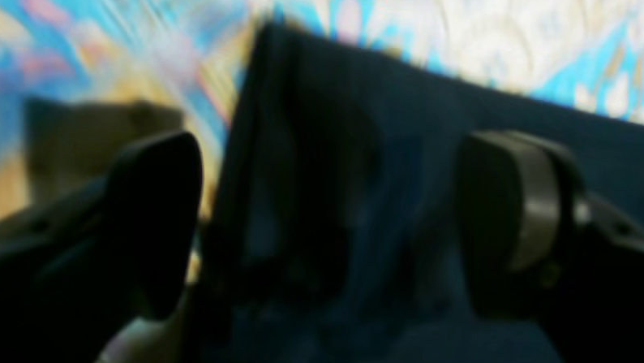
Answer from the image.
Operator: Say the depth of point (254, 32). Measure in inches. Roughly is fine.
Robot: Approx. 6 inches
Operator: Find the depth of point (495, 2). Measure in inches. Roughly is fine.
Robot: Approx. 6 inches
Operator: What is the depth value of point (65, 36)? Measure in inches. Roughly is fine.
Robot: Approx. 5 inches
